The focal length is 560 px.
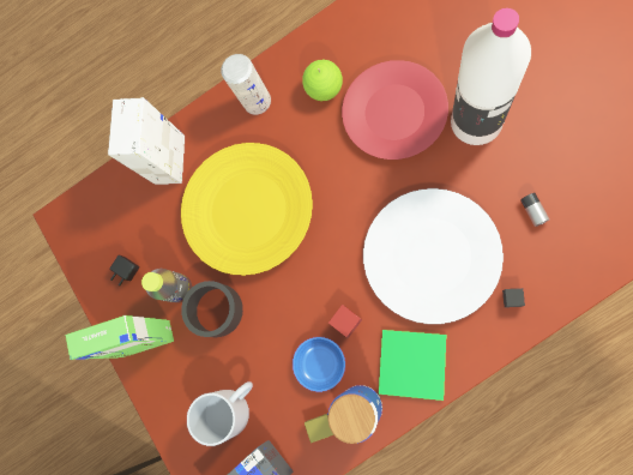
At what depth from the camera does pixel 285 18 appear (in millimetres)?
2098

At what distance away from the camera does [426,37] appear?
39.95 inches

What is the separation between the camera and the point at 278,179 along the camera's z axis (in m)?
1.00

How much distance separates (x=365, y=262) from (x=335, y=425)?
0.929ft

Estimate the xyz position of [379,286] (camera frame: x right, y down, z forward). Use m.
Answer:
(0.105, 0.081, 0.930)

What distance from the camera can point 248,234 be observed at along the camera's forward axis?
1.00 metres

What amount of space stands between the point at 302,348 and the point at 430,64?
552 mm

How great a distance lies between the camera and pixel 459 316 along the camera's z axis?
2.945 feet

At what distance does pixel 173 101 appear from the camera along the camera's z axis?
83.12 inches

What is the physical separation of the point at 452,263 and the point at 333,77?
0.38 metres

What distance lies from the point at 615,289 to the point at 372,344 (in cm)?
39.5

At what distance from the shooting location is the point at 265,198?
1004mm

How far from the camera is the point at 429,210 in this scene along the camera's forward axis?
946 mm

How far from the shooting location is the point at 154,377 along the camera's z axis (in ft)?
3.21

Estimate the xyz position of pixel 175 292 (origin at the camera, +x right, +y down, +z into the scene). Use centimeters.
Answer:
(-23.6, 9.1, 93.5)

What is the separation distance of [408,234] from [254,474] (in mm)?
455

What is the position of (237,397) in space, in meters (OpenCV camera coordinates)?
(-0.130, 0.265, 0.923)
